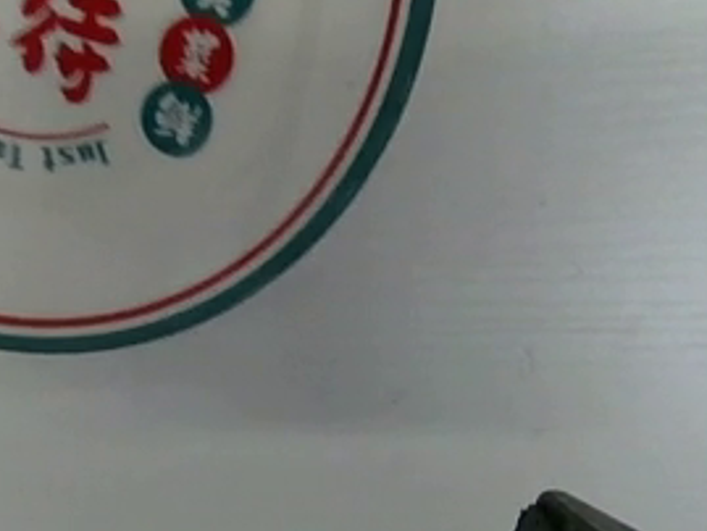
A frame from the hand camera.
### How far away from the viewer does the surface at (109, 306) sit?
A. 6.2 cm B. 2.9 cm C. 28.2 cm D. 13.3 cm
C

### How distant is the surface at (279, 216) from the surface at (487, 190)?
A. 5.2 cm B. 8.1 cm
A

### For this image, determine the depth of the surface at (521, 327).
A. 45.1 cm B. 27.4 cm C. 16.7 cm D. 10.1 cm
B

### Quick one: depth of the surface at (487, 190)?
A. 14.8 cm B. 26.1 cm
B

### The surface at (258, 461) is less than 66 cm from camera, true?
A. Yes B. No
A

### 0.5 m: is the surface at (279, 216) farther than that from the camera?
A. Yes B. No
B

